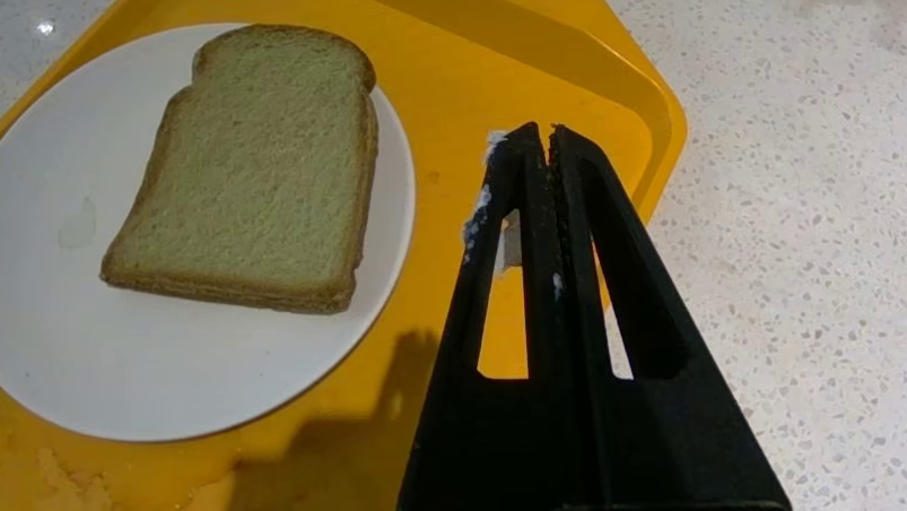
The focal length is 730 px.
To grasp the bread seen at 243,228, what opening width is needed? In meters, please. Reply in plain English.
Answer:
The span of the bread seen at 243,228 from edge to edge is 0.10 m.
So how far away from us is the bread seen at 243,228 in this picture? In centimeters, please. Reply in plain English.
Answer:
Looking through the camera, the bread seen at 243,228 is about 32 cm away.
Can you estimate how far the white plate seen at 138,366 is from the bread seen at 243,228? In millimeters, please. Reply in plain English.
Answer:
Straight-line distance, the bread seen at 243,228 to the white plate seen at 138,366: 71 mm.
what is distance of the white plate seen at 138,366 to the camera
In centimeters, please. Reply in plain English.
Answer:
The depth of the white plate seen at 138,366 is 31 cm.
